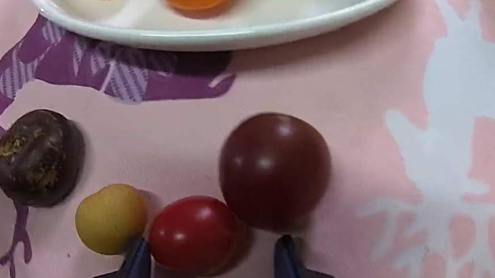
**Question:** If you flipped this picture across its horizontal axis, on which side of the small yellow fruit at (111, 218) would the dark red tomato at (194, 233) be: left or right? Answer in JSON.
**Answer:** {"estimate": "right"}

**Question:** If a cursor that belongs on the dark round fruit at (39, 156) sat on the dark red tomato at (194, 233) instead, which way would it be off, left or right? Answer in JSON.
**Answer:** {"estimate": "right"}

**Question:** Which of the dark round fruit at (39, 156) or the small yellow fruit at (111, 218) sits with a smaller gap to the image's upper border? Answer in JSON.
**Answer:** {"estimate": "the dark round fruit"}

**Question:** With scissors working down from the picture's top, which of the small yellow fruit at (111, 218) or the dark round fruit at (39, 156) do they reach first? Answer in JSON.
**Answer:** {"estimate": "the dark round fruit"}

